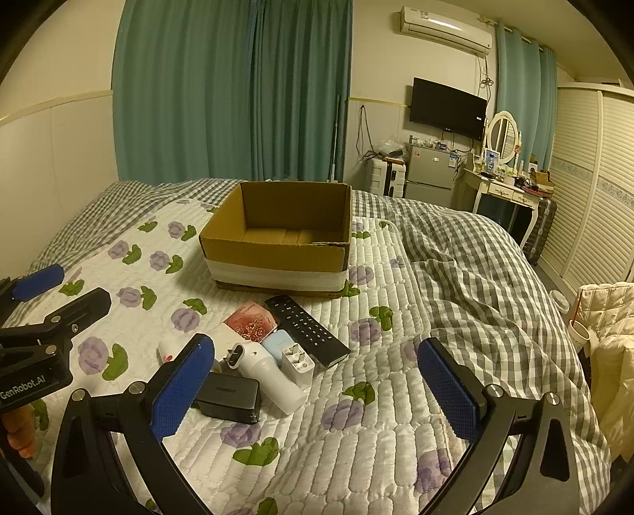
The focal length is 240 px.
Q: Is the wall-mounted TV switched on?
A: No, its screen is dark.
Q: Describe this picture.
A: Robot grippers with blue pads reach over a bed holding an open cardboard box and a small pile of items, in a bedroom with green curtains, a TV and an air conditioner.
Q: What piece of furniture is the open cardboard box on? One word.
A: Bed
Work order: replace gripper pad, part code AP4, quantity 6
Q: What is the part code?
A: The part code is AP4.
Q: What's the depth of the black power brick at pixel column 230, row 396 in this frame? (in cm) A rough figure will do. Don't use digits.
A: Twenty-one centimetres.
